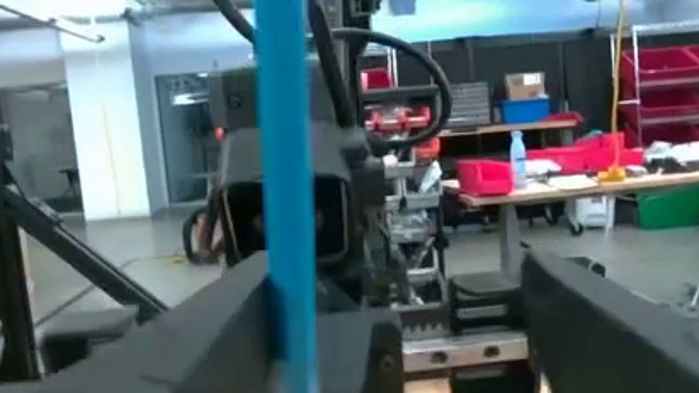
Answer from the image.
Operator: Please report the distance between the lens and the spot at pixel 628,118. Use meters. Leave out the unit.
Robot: 4.24
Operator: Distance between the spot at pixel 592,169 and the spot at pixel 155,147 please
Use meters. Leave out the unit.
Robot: 3.80
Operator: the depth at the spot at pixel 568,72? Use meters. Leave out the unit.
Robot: 4.59
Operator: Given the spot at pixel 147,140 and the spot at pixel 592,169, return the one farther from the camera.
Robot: spot at pixel 147,140
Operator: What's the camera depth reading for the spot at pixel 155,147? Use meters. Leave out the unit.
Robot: 4.93
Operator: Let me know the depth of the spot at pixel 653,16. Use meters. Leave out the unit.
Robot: 4.90
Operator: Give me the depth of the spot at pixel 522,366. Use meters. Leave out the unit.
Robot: 0.22
